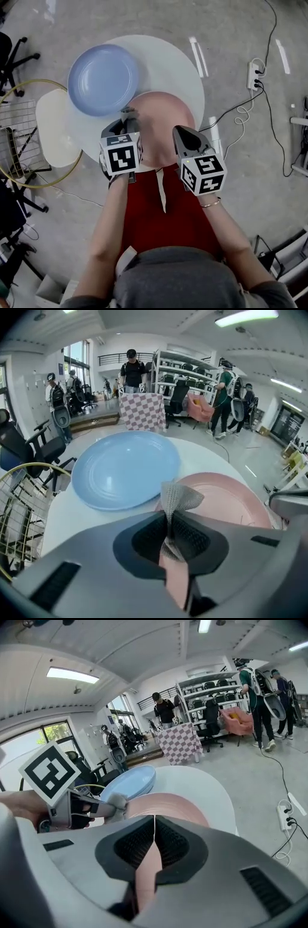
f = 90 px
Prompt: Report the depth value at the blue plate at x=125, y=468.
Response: Roughly 218 mm.

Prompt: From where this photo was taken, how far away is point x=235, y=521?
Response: Roughly 123 mm.

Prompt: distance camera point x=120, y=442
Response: Roughly 262 mm.

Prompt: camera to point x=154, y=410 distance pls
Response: Roughly 1312 mm.

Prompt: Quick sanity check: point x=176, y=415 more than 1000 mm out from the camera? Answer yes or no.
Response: Yes.

